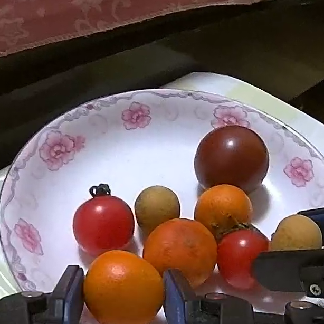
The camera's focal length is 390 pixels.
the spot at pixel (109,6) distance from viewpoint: 26.0 cm
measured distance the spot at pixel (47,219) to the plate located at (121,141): 7.6 cm
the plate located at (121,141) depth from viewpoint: 24.9 cm
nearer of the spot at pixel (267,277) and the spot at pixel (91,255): the spot at pixel (267,277)
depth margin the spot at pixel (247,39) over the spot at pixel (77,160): 15.0 cm
